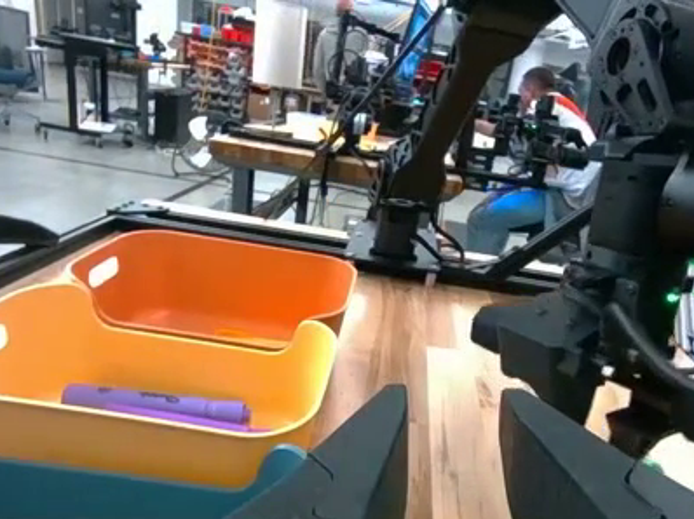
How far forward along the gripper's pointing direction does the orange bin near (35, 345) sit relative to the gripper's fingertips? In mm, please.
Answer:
248
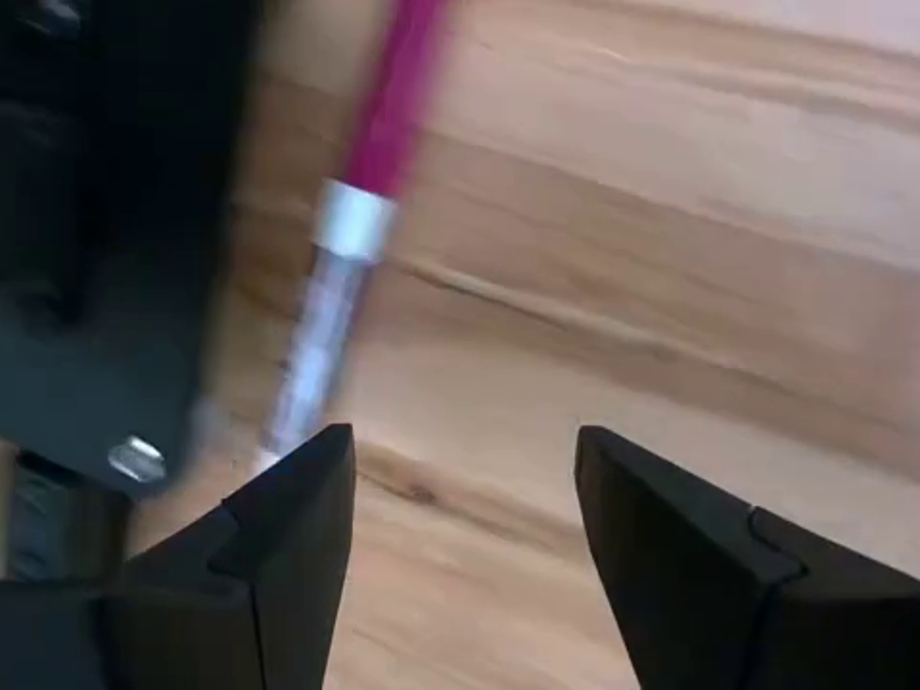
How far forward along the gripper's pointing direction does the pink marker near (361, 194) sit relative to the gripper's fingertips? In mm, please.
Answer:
27
